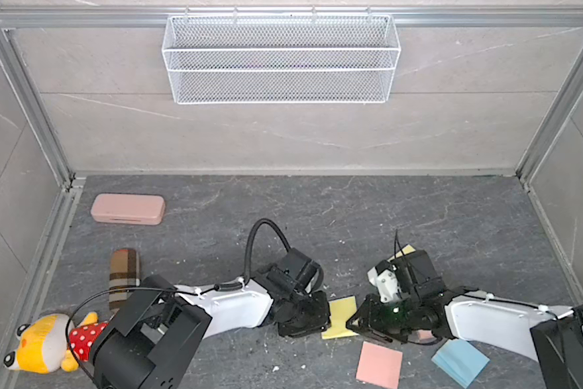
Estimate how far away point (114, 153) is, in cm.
122.1
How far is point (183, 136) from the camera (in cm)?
118.6
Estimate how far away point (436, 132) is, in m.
1.18
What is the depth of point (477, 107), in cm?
112.1
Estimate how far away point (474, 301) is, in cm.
66.1
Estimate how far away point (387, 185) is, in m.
1.22
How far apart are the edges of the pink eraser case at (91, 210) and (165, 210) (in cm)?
17.5
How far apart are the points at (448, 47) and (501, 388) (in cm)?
68.0
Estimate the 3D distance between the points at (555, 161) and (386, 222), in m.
0.46
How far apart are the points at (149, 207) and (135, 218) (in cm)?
4.1
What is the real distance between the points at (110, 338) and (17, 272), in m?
0.66
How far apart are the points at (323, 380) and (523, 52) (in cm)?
78.9
